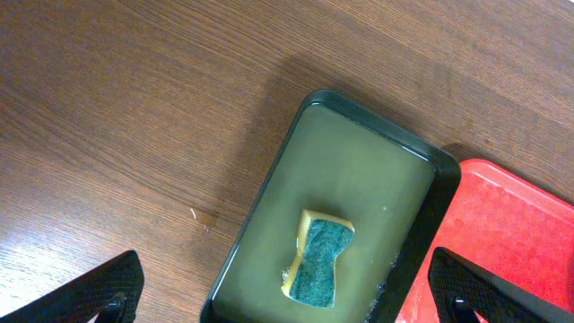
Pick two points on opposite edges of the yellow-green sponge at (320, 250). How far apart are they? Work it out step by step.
Physical size ~ 9.4 cm
Edges: (305, 304), (330, 216)
Size in the image = sqrt((330 - 305)**2 + (304 - 216)**2) = 91 px
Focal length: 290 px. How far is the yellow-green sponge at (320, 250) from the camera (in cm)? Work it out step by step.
Depth = focal length * physical size / size in the image = 290 * 9.4 / 91 = 30.0 cm
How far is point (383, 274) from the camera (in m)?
0.335
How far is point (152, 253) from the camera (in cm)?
30.9
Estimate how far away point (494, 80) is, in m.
0.352
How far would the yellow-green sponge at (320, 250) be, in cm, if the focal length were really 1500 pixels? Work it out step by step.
Depth = focal length * physical size / size in the image = 1500 * 9.4 / 91 = 154.9 cm
